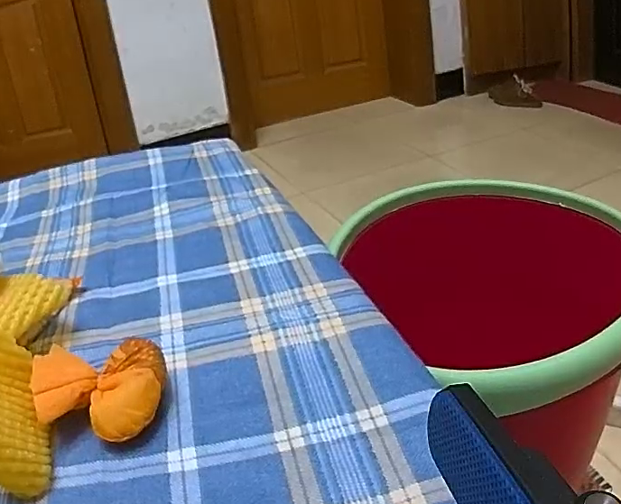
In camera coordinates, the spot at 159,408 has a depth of 25.3 centimetres.
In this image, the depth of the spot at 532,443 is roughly 30.2 centimetres.
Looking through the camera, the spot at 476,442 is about 9.4 centimetres away.
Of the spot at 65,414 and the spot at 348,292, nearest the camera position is the spot at 65,414.
